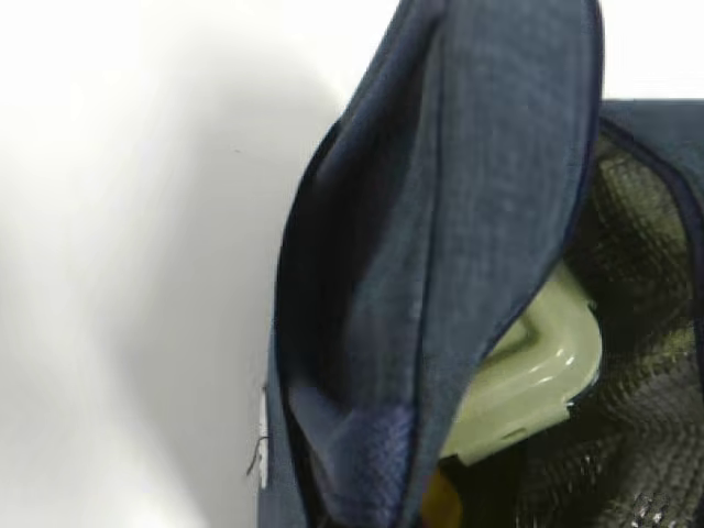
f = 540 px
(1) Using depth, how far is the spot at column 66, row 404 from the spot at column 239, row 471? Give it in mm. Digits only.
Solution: 90
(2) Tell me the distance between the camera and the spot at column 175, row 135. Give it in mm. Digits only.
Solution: 325
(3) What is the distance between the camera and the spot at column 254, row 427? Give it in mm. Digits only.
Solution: 288
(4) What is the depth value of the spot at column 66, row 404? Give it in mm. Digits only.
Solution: 261
